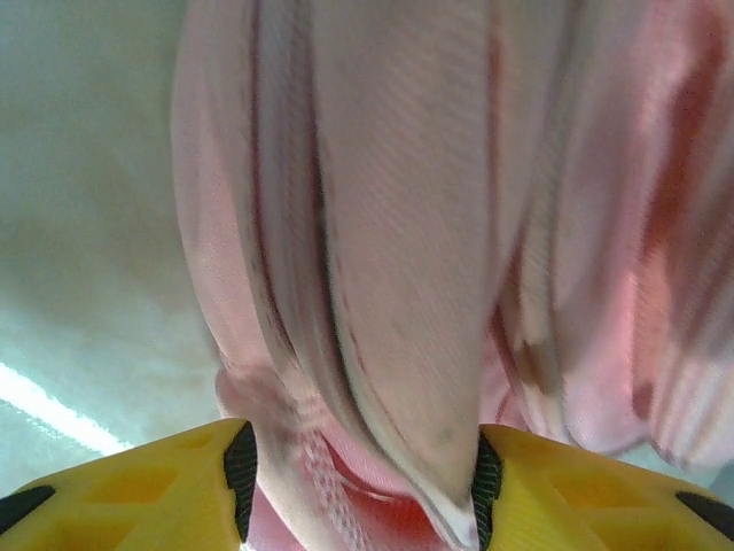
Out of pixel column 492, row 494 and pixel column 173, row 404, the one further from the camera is pixel column 173, row 404.
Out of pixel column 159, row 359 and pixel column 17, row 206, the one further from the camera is pixel column 159, row 359.
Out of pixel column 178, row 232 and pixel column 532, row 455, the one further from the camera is pixel column 178, row 232.
